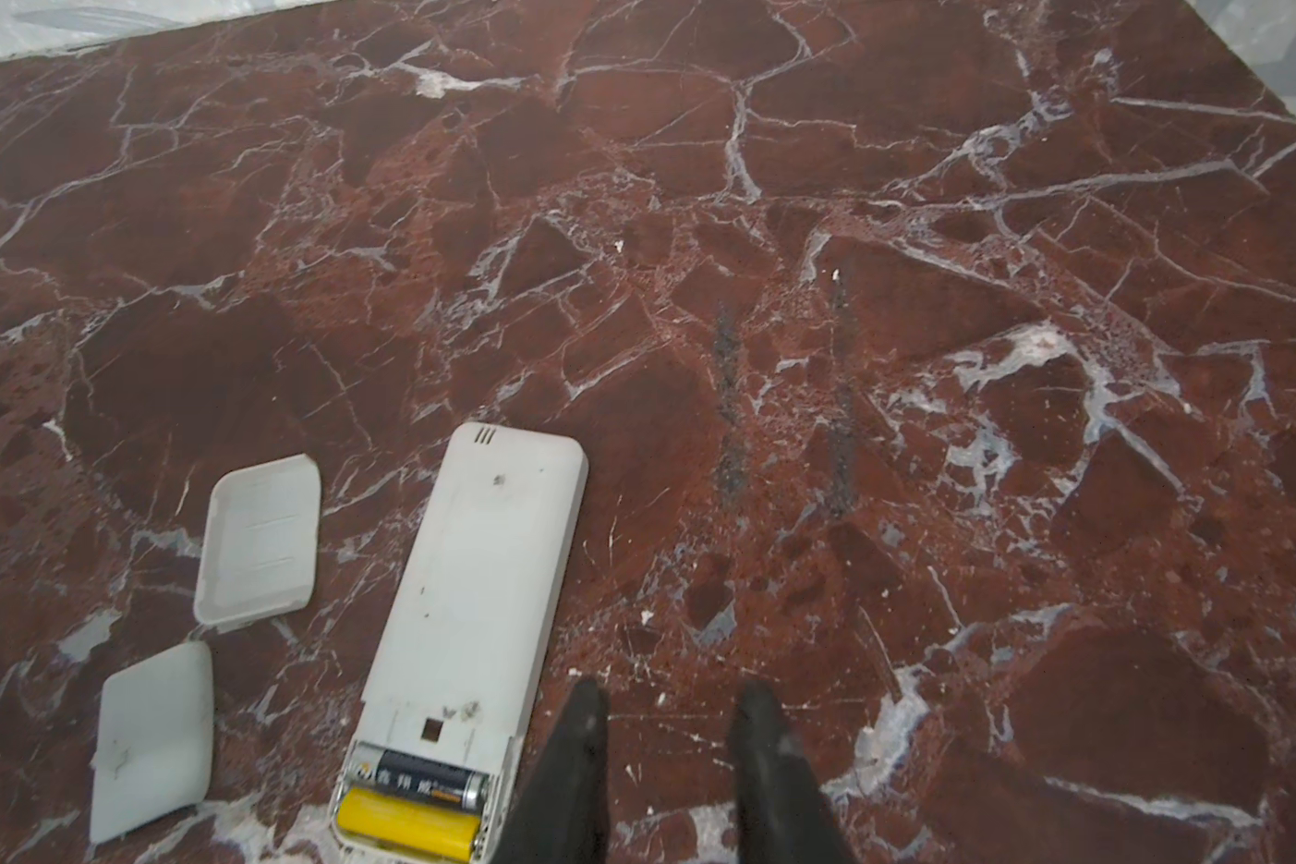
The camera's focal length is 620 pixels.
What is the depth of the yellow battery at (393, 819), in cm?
19.2
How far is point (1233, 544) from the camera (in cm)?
21.9
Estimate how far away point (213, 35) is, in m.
0.411
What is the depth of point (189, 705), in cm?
21.5
